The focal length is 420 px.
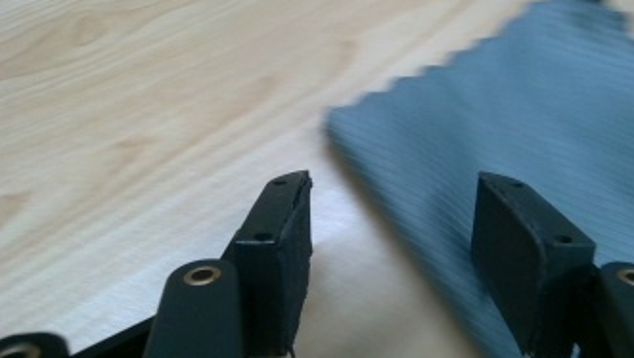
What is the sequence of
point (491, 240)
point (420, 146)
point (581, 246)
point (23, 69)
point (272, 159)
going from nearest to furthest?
point (581, 246) < point (491, 240) < point (420, 146) < point (272, 159) < point (23, 69)

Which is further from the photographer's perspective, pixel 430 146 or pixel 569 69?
pixel 569 69

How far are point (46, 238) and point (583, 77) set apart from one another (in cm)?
18.2

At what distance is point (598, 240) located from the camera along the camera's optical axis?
10.2cm

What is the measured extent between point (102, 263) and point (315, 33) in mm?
106

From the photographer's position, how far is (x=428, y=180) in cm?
10.6

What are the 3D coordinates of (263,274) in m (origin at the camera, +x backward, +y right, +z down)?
(-0.073, -0.009, 0.017)

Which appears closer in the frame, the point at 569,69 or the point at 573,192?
the point at 573,192

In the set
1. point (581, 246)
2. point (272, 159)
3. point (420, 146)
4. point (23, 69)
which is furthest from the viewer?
point (23, 69)

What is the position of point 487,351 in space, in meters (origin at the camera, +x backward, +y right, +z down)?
(-0.100, 0.043, 0.043)

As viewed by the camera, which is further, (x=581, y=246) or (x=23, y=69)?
(x=23, y=69)

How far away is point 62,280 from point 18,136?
0.178 feet

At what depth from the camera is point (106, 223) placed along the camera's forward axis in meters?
0.125

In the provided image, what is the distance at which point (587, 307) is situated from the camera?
0.065m

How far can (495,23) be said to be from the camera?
159mm

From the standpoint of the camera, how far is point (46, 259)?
12.1cm

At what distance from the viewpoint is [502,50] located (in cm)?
14.8

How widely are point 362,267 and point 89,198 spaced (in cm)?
8.4

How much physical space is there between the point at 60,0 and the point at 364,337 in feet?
0.563

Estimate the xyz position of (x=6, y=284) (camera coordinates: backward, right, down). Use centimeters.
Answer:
(-11.8, -8.3, 2.8)

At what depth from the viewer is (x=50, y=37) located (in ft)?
0.531

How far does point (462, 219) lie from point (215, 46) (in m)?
0.110

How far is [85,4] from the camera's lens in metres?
0.170
